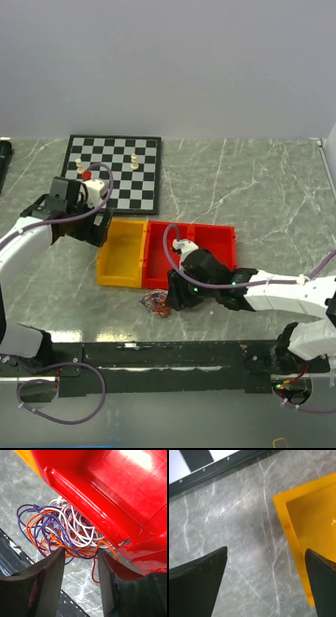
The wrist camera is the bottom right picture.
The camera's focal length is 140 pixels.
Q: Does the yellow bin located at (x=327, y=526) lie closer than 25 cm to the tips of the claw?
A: yes
